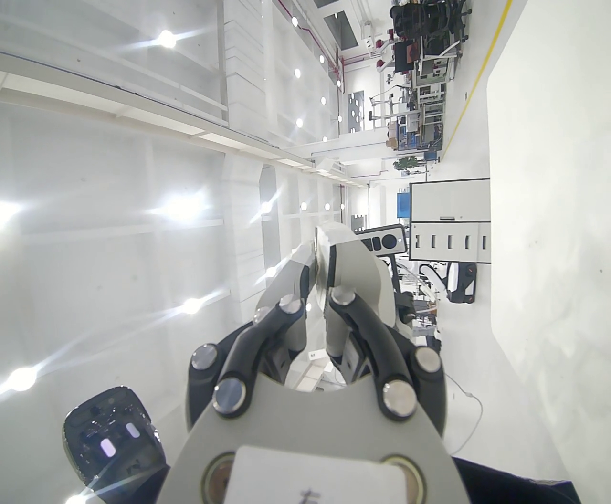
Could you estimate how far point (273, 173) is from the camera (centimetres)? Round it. 497 centimetres.
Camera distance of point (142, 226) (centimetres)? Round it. 290 centimetres.
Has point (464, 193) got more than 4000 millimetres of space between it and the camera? No.
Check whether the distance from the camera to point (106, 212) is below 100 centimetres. No.
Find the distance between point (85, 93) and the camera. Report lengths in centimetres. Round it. 197 centimetres.
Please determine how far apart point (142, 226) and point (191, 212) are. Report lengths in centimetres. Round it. 73 centimetres.
